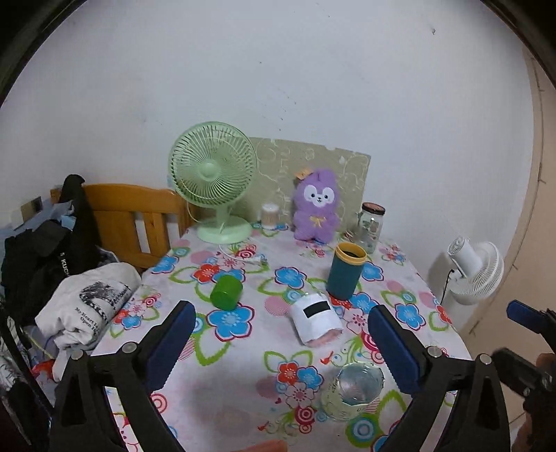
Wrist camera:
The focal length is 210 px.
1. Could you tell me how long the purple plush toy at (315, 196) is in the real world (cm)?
About 21.6 cm.
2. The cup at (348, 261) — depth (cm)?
About 38.0 cm.
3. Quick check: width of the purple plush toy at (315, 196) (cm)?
About 12.3 cm.
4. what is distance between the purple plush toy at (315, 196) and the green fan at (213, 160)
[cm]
About 31.2 cm.
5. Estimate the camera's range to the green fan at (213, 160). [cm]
About 43.8 cm.
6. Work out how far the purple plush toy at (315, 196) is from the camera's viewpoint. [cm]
About 61.2 cm.
